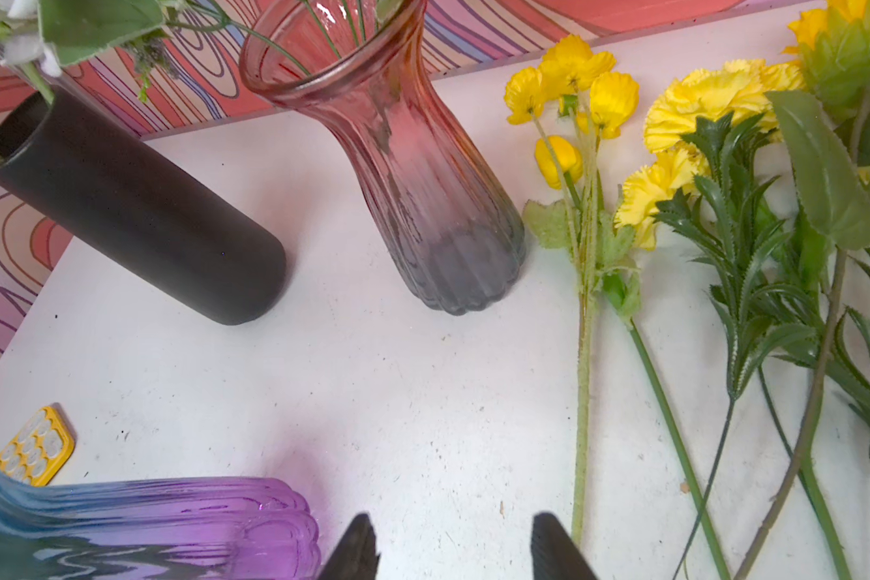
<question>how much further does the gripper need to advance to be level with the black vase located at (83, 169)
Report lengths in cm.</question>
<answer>24.8 centimetres ahead.</answer>
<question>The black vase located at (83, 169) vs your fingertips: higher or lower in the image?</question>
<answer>The black vase located at (83, 169) is higher in the image.</answer>
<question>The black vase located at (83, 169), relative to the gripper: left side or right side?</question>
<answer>Left.</answer>
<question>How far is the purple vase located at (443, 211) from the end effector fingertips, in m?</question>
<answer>About 0.210 metres straight-line.</answer>
